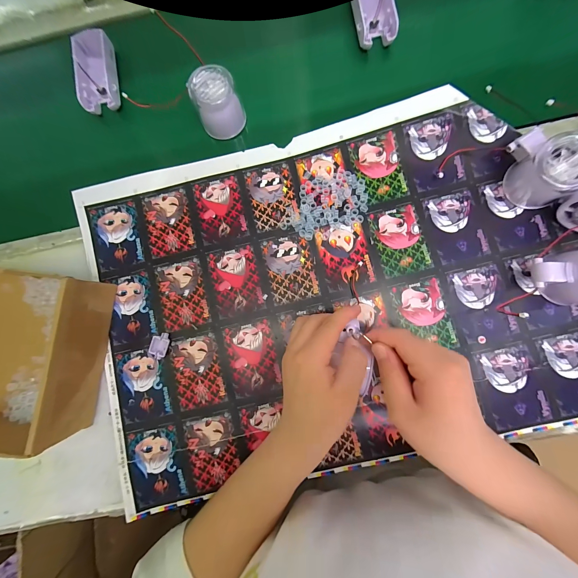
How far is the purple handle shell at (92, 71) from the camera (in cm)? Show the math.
Edge pixels: (89, 29), (100, 115)
Actual size ≈ 12.3 cm
Apparent size = sqrt((100 - 89)^2 + (115 - 29)^2) = 87 px
Focal length ≈ 250 px
Distance = focal length * actual size / apparent size = 250 * 12.3 / 87 = 35.3 cm
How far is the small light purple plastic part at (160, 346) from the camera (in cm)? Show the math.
Edge pixels: (165, 332), (155, 359)
Actual size ≈ 3.3 cm
Apparent size = sqrt((165 - 155)^2 + (359 - 332)^2) = 29 px
Distance = focal length * actual size / apparent size = 250 * 3.3 / 29 = 28.4 cm
